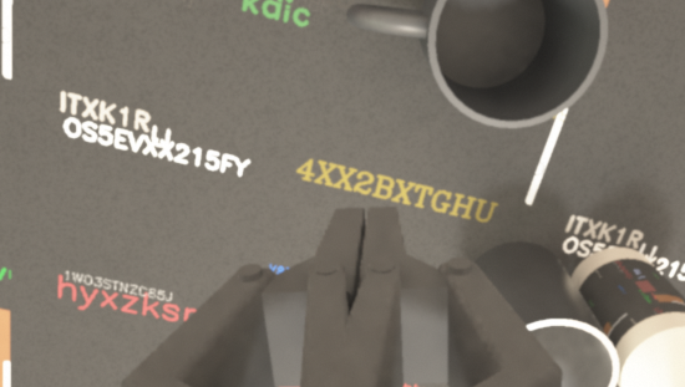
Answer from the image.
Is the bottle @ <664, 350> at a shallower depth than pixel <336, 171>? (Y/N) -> Y
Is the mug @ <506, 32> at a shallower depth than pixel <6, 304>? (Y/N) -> Y
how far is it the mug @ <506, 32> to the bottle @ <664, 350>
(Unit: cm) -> About 18.5 cm
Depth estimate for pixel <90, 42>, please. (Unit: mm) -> About 300 mm
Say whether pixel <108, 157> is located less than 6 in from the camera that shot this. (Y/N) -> N
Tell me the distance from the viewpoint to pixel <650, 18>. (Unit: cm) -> About 26.2 cm
